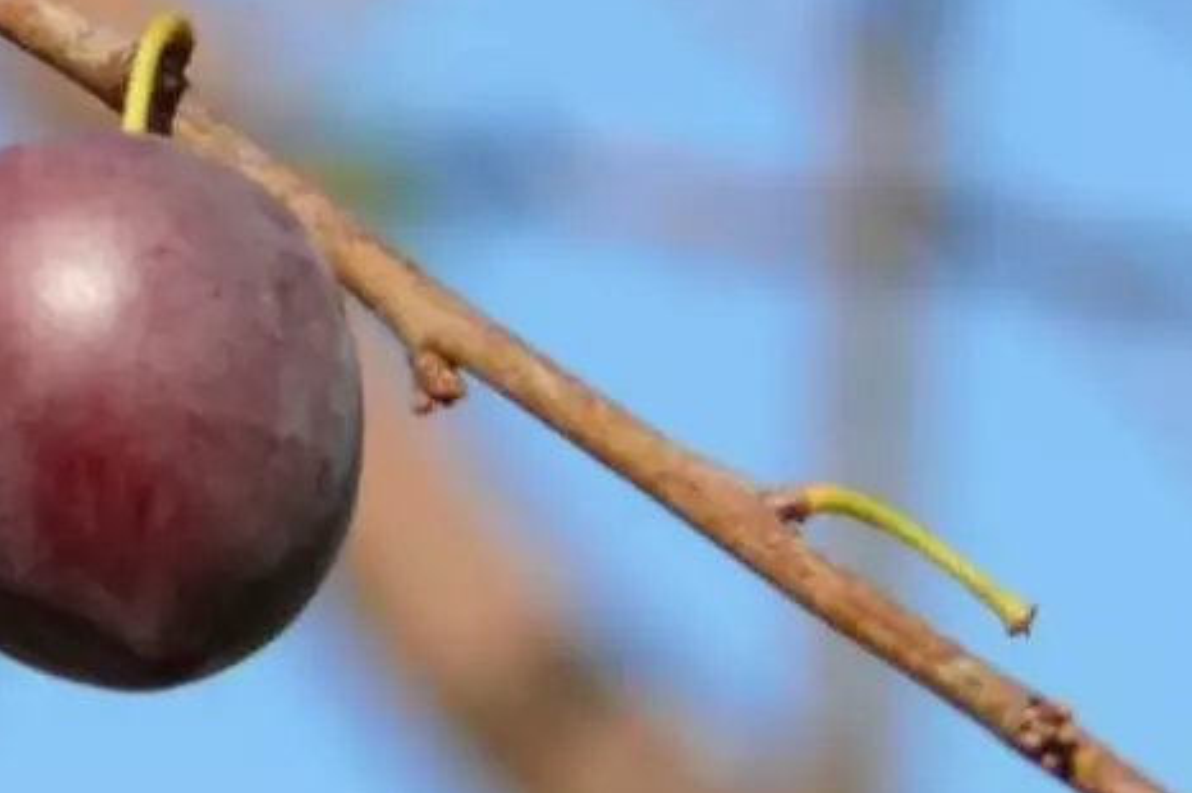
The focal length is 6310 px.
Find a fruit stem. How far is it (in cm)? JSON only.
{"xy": [909, 541], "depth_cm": 26.0}
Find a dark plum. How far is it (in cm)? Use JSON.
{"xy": [103, 408], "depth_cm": 25.0}
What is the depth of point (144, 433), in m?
0.250
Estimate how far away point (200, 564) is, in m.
0.251
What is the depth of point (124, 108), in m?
0.253
